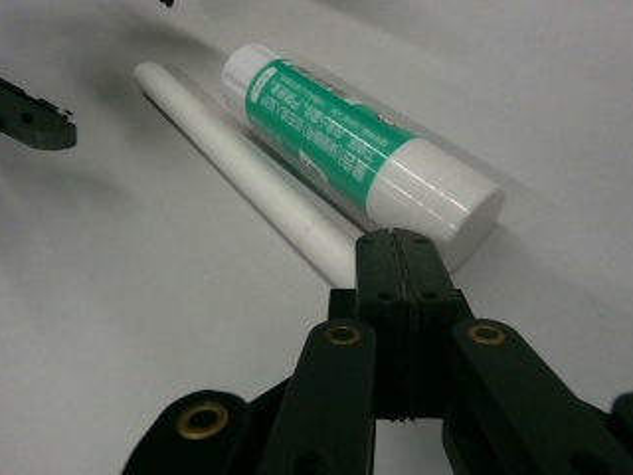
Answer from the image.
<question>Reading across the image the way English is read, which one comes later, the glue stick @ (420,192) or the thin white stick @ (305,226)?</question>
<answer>the glue stick</answer>
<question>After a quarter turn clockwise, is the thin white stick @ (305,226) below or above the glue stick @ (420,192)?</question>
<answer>above</answer>
